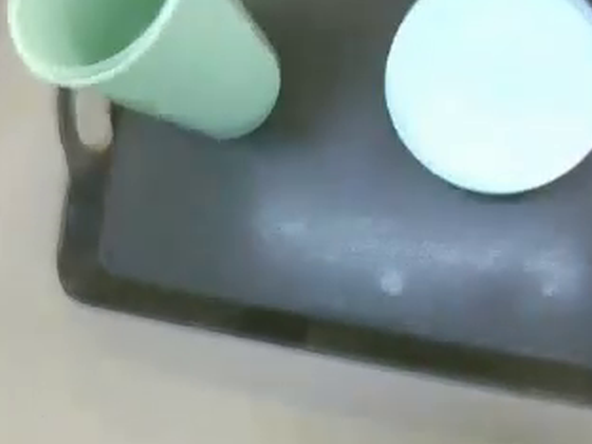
From the camera, how far is the spot at (65, 369)? Answer in centimetres. Roughly is fine. Digits only. 48
How far off is the spot at (221, 389) from whoever took this picture? Answer in centimetres. Roughly is fine. Digits only. 44
distance from camera to the spot at (158, 289)? Answer in centimetres. Roughly is fine. Digits only. 45
At what distance from the camera does the spot at (369, 183) appear? Answer in centimetres. Roughly is fine. Digits only. 41
Tell me how far into the scene the spot at (353, 82) sits, measured from the camera. Answer in centimetres. Roughly is fine. Digits only. 42
From the camera, how far is the spot at (465, 38)? Answer in centimetres. Roughly is fine. Digits only. 37
Is the spot at (564, 238) out past 20 centimeters from the camera? Answer yes or no. Yes.
